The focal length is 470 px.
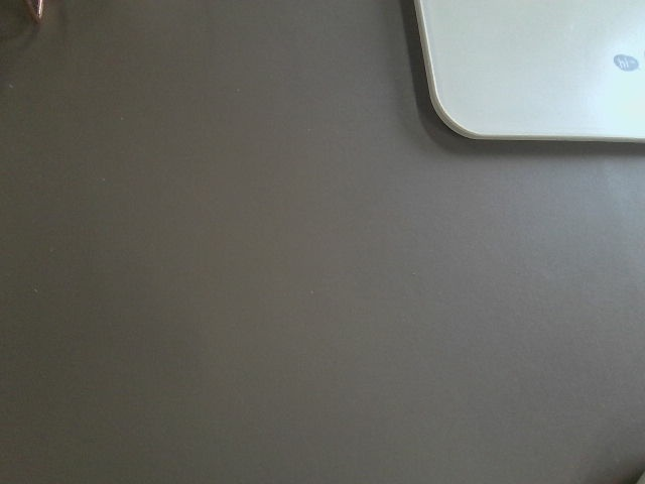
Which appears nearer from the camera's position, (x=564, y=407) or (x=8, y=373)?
(x=8, y=373)

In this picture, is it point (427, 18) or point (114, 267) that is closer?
point (114, 267)

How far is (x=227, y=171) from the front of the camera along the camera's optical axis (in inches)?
11.40

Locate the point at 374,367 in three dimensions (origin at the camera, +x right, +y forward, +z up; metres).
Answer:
(0.031, 0.285, -0.075)

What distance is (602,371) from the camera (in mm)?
326

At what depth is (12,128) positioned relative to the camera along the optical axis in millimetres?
263

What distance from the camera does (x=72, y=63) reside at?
280 millimetres

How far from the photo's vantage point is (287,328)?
0.908ft

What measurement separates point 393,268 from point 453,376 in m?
0.077

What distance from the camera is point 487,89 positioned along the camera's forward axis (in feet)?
1.150

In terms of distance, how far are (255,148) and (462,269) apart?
0.158m

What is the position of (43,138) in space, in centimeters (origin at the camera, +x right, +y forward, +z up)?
(-15.9, 26.6, 6.0)

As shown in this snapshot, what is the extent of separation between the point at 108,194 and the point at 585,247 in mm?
328

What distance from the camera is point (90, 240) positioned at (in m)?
0.260

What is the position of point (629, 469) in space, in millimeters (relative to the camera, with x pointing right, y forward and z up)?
(207, 314, -152)

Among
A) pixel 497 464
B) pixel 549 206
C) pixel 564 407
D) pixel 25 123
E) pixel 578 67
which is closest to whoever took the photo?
pixel 25 123

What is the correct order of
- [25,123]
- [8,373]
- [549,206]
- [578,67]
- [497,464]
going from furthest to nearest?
[578,67] > [549,206] > [497,464] > [25,123] > [8,373]

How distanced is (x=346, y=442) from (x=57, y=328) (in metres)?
0.170

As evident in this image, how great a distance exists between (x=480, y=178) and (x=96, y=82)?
0.853 ft

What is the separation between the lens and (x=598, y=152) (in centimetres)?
37.2

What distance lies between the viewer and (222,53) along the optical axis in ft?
1.007

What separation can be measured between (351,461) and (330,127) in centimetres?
20.8

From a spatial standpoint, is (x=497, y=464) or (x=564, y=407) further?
(x=564, y=407)
